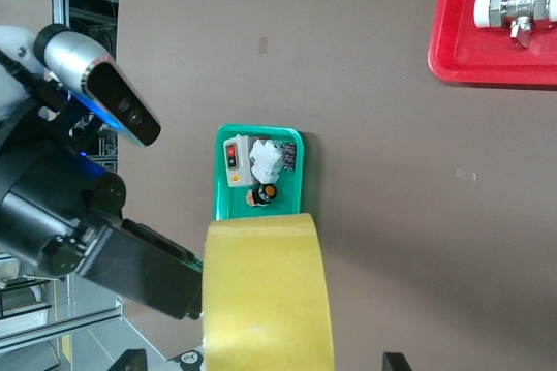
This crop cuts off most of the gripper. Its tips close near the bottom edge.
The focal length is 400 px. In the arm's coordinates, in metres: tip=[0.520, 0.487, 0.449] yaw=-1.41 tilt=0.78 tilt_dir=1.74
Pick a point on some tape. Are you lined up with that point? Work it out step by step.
Tape: at (267, 328)
Spot straight below the gripper: (268, 361)
Gap right in the picture: about 0.010 m
Gap up in the picture: about 0.021 m
Picture right, in the arm's axes = (cos(yaw), sin(yaw)) = (cos(-1.41), sin(-1.41)) = (0.160, -0.987)
Picture up, in the arm's axes = (-sin(yaw), cos(yaw)) = (0.987, 0.160)
Move = gap right * picture right + gap up * picture up = 0.010 * (0.160, -0.987) + 0.021 * (0.987, 0.160) = (0.022, -0.007) m
Goal = tip + move = (0.520, 0.487) + (0.022, -0.007) = (0.542, 0.480) m
Distance to move = sqrt(0.022^2 + (-0.007)^2) = 0.023 m
Lined up (within 0.02 m)? 0.023 >= 0.02, so no
